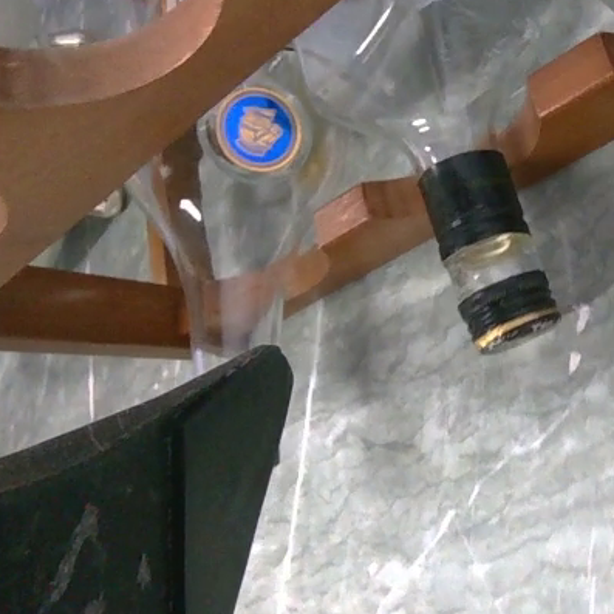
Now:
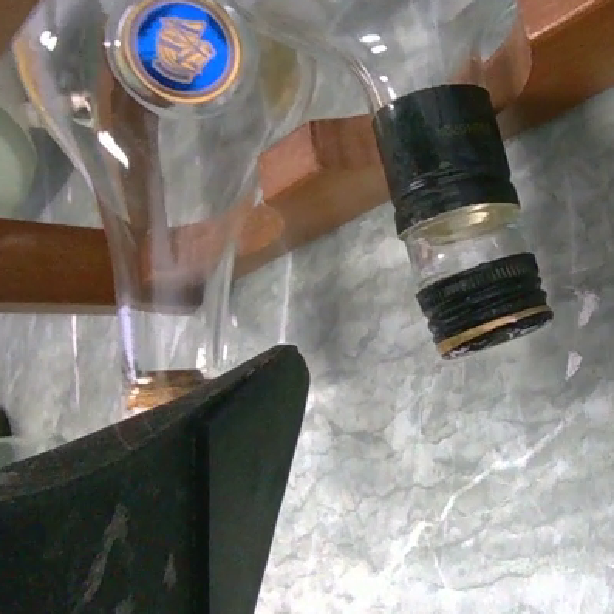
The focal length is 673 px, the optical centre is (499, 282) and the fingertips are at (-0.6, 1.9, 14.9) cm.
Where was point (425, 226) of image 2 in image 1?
[464, 252]
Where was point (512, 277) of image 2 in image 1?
[531, 287]
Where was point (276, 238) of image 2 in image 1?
[316, 284]
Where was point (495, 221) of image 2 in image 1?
[514, 248]
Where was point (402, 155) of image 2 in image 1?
[447, 200]
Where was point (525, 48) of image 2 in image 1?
[533, 124]
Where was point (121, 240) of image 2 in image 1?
[195, 285]
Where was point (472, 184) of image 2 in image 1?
[497, 220]
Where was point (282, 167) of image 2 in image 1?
[337, 219]
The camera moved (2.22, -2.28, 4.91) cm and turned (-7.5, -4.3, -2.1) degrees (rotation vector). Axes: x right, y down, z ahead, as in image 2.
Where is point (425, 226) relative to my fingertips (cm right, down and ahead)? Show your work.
Match in image 1: (464, 252)
Lens distortion: small
Corrected for the turn = (464, 252) rotated by (7.5, 4.3, 2.1) degrees = (517, 162)
Disparity in x = 517 − 425 = 92 px
Pixels from centre = 517 − 499 = 18 px
Depth = (focal length × move right − pixels from centre × move ahead) ÷ disparity = (673 × 2.22 − 18 × 4.91) ÷ 92 = (1494.06 − 88.38) ÷ 92 = 1405.68 ÷ 92 = 15.3 cm
Right of the camera = (x − centre x) × depth ÷ focal length = (425 − 499) × 15.3 ÷ 673 = -1.7 cm
Down from the camera = (y − centre y) × depth ÷ focal length = (226 − 282) × 15.3 ÷ 673 = -1.3 cm
Offset = (right, down, depth) − fingertips = (-1.7, -1.3, 15.3) − (-0.6, 1.9, 14.9) = (-1.1, -3.2, 0.4) cm
If I closed now, would that point be between the fingertips? no
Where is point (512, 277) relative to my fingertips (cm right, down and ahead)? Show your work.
Match in image 1: (531, 287)
Lens distortion: small
Corrected for the turn = (531, 287) rotated by (7.5, 4.3, 2.1) degrees = (584, 200)
Disparity in y = 200 − 277 = -77 px
Pixels from centre = 200 − 282 = -82 px
Depth = (focal length × move down − pixels from centre × move ahead) ÷ disparity = (673 × (-2.28) − (-82) × 4.91) ÷ (-77) = (-1534.44 − (-402.62)) ÷ (-77) = -1131.82 ÷ (-77) = 14.7 cm
Right of the camera = (x − centre x) × depth ÷ focal length = (512 − 499) × 14.7 ÷ 673 = 0.3 cm
Down from the camera = (y − centre y) × depth ÷ focal length = (277 − 282) × 14.7 ÷ 673 = -0.1 cm
Offset = (right, down, depth) − fingertips = (0.3, -0.1, 14.7) − (-0.6, 1.9, 14.9) = (0.9, -2.0, -0.2) cm
If I closed now, would that point be between the fingertips? maybe
